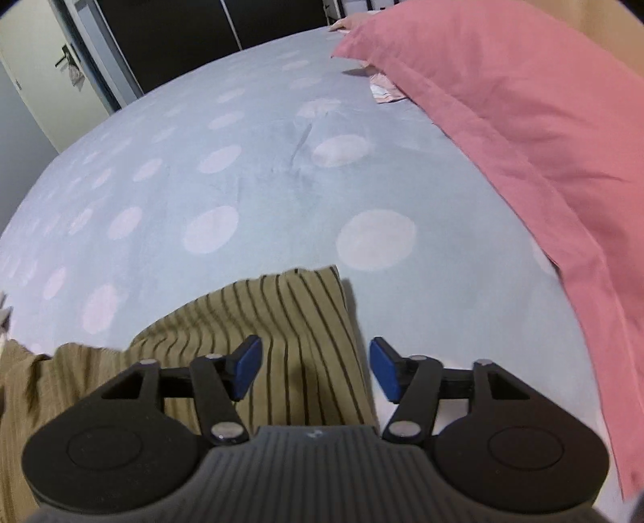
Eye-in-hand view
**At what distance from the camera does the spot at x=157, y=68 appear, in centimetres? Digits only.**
153.0

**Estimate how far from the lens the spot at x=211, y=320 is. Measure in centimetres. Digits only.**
21.5

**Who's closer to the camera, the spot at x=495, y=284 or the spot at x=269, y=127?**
spot at x=495, y=284

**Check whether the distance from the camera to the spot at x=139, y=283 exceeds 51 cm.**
no

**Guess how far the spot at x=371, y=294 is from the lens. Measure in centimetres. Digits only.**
23.0

